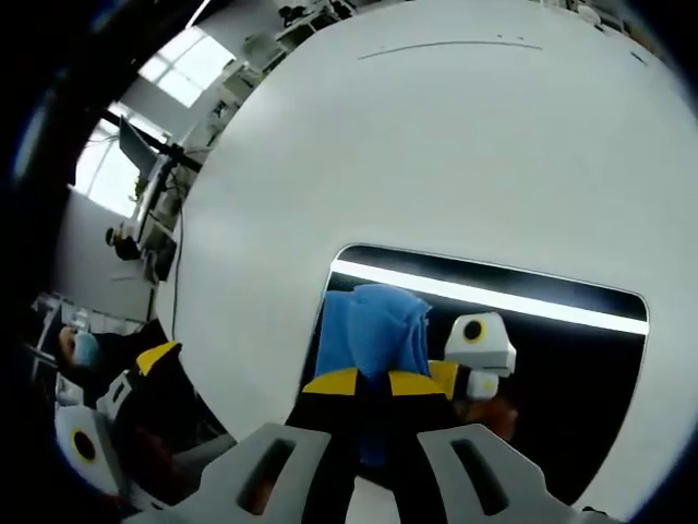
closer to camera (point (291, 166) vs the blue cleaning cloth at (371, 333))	blue cleaning cloth at (371, 333)
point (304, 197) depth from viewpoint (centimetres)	21.1
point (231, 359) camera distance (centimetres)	20.3
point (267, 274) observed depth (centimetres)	20.5
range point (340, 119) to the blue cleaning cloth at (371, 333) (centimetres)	23.7
